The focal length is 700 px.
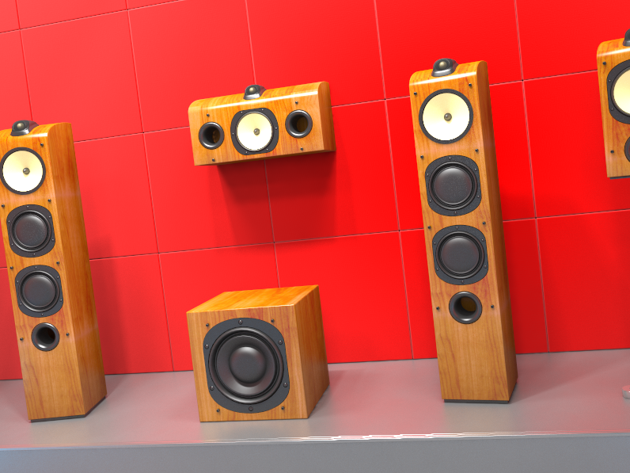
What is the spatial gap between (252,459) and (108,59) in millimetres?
1730

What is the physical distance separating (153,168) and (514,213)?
1.44 metres

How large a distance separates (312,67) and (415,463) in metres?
1.50

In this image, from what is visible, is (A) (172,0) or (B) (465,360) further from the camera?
(A) (172,0)

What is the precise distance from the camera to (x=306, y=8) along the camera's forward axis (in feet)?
8.74

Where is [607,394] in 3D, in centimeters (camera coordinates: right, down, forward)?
(87, 47, 210)

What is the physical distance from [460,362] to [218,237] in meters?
1.14

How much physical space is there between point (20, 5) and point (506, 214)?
2162mm

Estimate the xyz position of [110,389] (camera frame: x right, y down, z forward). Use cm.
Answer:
(-81, 60, 279)

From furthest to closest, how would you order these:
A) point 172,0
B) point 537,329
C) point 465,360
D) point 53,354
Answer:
point 172,0
point 537,329
point 53,354
point 465,360

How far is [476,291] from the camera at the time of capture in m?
2.11

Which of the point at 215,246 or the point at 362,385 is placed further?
the point at 215,246

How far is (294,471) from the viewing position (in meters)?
2.02

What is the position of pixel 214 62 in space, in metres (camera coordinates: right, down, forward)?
(-0.40, -0.69, 2.77)

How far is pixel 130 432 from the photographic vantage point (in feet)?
7.36

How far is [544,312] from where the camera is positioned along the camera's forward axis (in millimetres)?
2597

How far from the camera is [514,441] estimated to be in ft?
6.16

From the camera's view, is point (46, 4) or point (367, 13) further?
point (46, 4)

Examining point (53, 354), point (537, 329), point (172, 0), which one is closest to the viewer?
point (53, 354)

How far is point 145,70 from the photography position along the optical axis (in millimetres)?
2833

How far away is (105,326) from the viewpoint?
118 inches

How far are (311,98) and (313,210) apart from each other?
474 millimetres

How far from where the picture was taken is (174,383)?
277 centimetres
